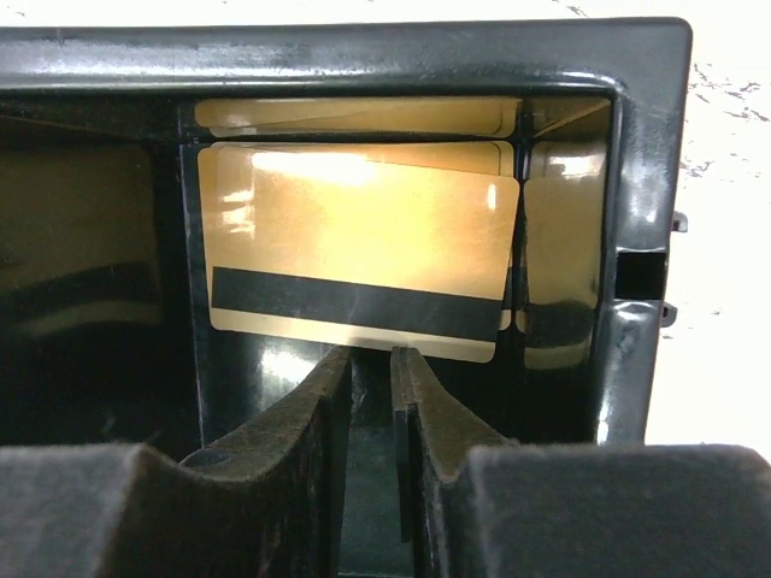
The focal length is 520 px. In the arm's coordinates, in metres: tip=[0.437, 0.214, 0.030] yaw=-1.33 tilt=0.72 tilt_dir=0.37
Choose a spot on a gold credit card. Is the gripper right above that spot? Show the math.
Gold credit card: at (359, 243)
Where the gripper would land: (375, 350)
Offset right in the picture ≈ -0.004 m
Offset up in the picture ≈ 0.032 m
Picture right, in the arm's axes = (cos(yaw), sin(yaw)) = (cos(-1.33), sin(-1.33)) = (0.238, -0.971)
Picture up, in the arm's axes = (-sin(yaw), cos(yaw)) = (0.971, 0.238)
Move = offset right × picture right + offset up × picture up = -0.004 × (0.238, -0.971) + 0.032 × (0.971, 0.238) = (0.030, 0.011) m
New position = tip + move = (0.437, 0.214) + (0.030, 0.011) = (0.467, 0.225) m
Distance to move = √(0.030² + 0.011²) = 0.032 m
Lined up (within 0.02 m)? 0.032 ≥ 0.02, so no
